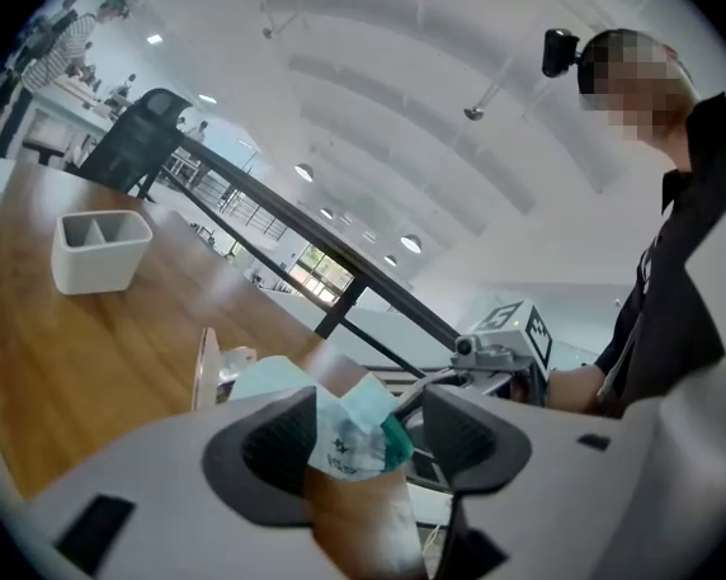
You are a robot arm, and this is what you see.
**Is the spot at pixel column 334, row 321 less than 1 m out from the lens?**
Yep

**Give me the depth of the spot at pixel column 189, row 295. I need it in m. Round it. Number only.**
0.29

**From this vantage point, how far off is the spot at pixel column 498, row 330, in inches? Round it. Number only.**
7

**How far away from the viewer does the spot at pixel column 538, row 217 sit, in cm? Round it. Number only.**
254

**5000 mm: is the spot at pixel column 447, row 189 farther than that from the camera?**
Nope

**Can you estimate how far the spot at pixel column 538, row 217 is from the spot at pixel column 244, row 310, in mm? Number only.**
4211

